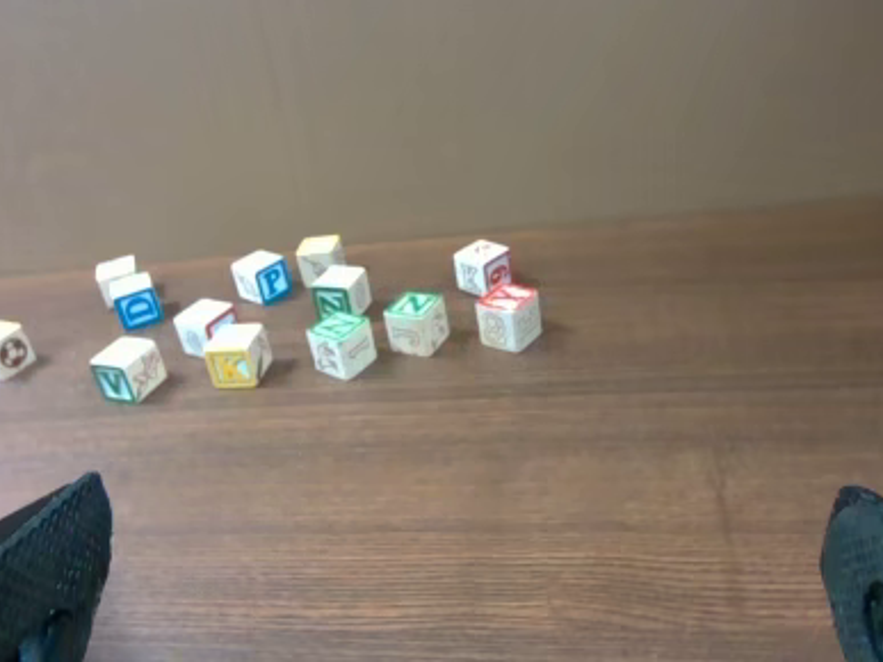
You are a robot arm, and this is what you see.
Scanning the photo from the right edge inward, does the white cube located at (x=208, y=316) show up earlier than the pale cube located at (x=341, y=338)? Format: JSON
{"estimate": "no"}
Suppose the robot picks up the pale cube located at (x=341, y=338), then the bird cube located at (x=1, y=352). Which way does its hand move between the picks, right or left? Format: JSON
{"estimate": "left"}
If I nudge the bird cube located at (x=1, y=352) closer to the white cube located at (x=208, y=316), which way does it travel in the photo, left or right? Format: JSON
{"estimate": "right"}
